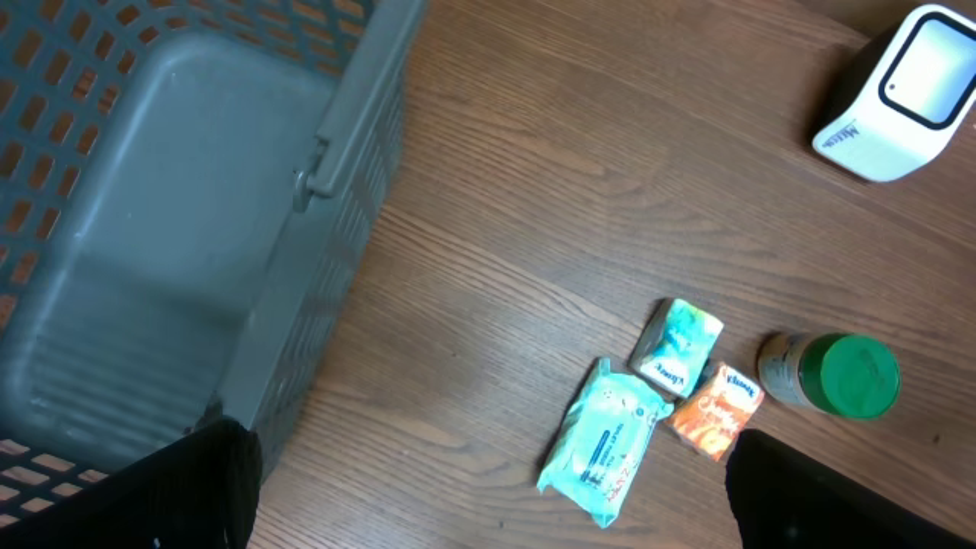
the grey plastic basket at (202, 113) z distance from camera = 42.5 centimeters
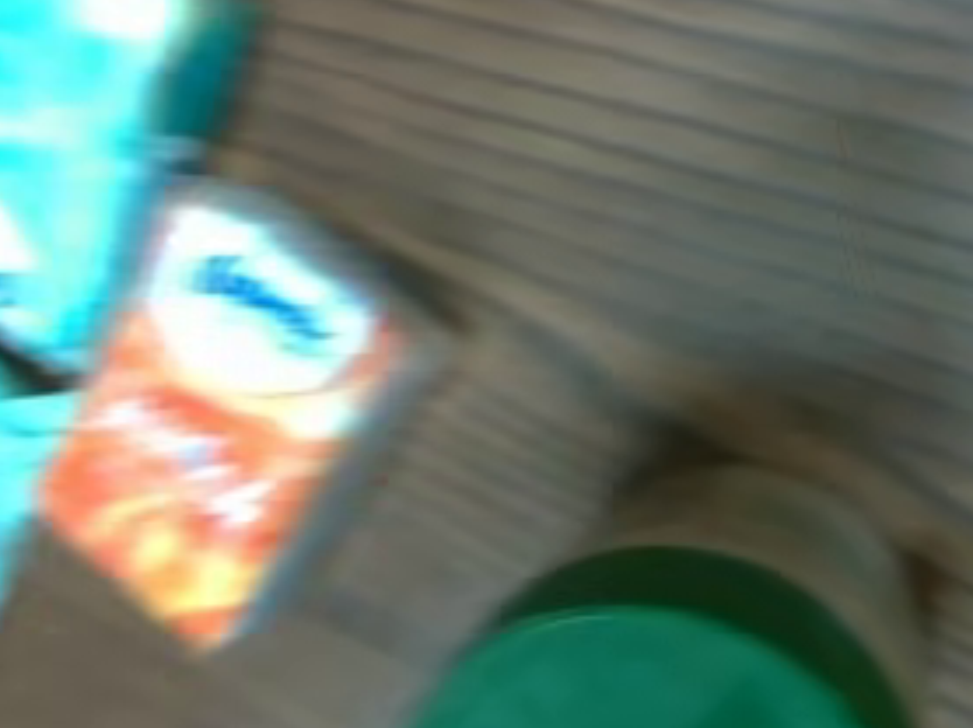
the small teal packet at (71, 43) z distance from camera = 19.0 centimeters
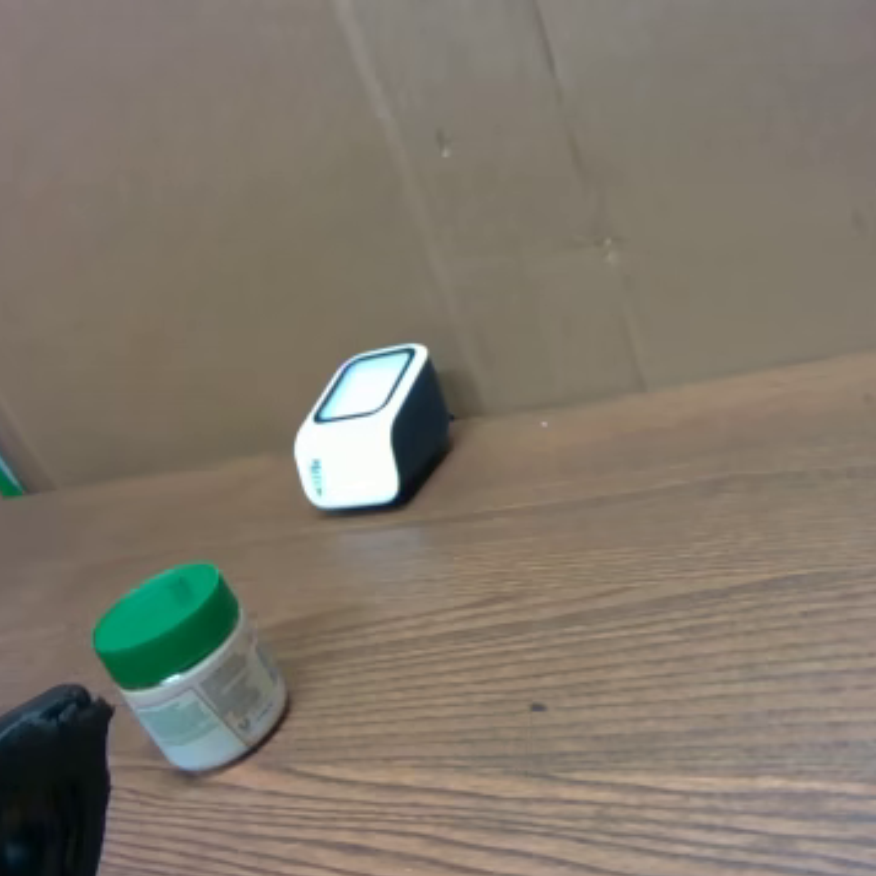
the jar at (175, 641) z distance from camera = 36.5 centimeters
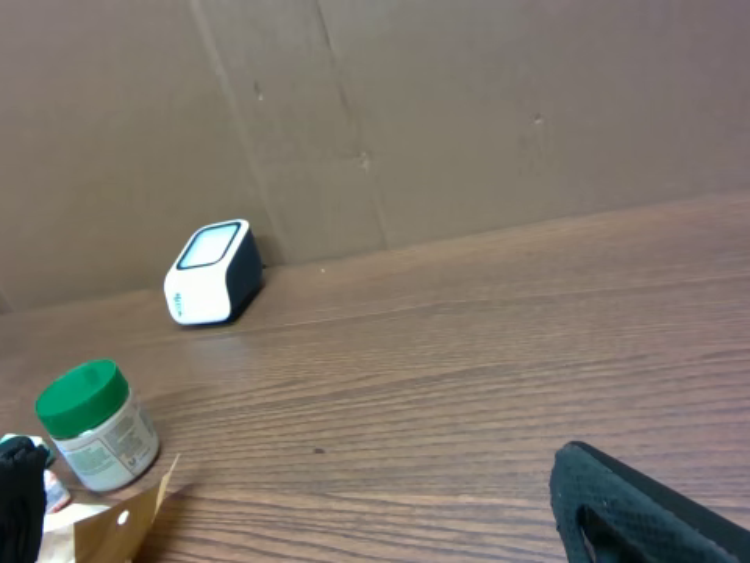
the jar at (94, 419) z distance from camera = 36.9 centimeters
